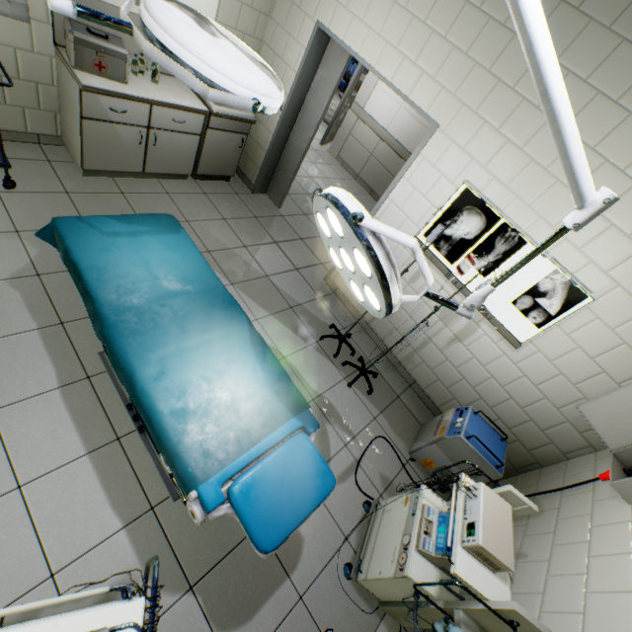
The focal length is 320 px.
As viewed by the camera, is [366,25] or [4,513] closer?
[4,513]

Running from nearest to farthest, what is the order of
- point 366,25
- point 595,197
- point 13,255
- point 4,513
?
point 595,197 → point 4,513 → point 13,255 → point 366,25

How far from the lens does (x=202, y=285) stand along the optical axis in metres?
2.07

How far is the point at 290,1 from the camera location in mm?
3502

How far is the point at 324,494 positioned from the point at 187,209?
349 centimetres

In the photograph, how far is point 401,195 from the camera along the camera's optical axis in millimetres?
3254

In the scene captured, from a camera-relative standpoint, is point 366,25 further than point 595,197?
Yes

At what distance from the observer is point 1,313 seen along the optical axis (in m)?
2.23

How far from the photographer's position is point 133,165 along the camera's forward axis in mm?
3551

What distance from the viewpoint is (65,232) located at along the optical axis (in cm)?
183

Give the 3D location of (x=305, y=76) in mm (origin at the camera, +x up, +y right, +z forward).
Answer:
(2826, -122, 3729)

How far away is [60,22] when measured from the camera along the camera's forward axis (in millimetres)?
2770

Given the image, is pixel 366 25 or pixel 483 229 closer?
pixel 483 229

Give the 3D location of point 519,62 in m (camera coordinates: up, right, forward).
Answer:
(1.91, 1.54, 2.38)

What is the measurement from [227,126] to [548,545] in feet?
16.6

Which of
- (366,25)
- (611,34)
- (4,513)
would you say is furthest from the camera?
(366,25)

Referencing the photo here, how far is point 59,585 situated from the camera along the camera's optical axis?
63.6 inches

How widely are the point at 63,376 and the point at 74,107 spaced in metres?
2.54

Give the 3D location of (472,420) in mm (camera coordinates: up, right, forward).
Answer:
(-938, 1409, 2844)

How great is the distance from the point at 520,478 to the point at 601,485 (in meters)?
0.86

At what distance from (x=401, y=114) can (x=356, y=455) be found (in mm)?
6218

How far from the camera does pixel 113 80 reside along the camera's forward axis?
295cm

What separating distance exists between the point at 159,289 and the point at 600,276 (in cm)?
315
